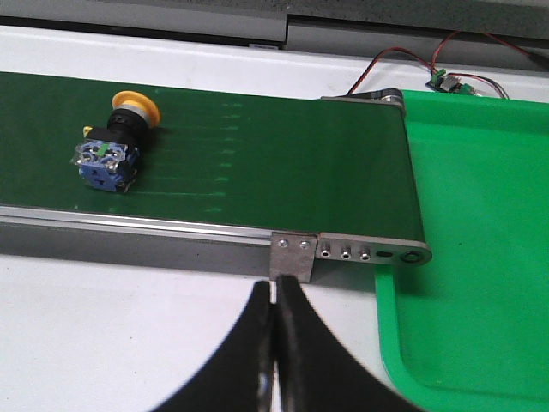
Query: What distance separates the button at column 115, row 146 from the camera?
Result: 30.0 cm.
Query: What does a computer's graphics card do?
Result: It renders images and video for the display and can also speed up highly parallel computations.
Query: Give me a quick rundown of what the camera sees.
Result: A conveyor with a dark green belt and metal side rails runs across a white surface, carrying a small part with a yellow-orange cap, a black middle and a blue block at its base. A bright green tray sits to the right, with some thin wires behind it. A dark gripper tip pokes in from the bottom.
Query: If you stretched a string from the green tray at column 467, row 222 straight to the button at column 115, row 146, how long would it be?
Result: 30.9 cm.
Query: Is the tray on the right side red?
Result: No, it's bright green.
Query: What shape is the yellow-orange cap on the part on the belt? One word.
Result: Round
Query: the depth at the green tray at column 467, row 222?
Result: 38.9 cm.
